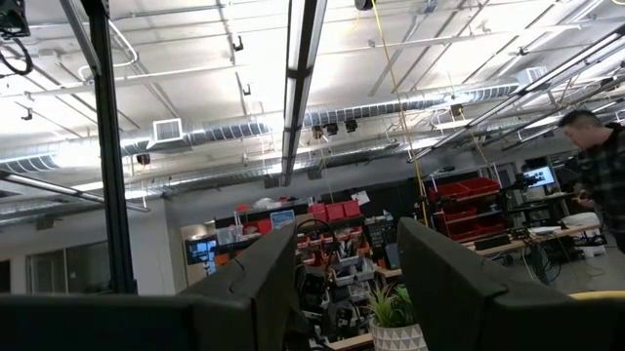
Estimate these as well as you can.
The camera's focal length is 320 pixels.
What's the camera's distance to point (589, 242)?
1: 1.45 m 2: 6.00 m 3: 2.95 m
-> 3
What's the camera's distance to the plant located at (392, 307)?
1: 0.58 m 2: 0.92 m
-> 1
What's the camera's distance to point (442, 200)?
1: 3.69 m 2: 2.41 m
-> 1
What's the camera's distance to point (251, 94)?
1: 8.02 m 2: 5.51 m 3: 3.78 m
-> 3
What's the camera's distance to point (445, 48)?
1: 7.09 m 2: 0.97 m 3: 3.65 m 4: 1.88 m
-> 3
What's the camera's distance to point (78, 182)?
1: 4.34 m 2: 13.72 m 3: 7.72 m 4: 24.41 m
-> 1
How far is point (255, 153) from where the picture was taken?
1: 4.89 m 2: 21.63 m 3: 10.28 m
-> 1
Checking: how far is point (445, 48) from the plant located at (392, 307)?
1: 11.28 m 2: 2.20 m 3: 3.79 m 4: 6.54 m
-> 3
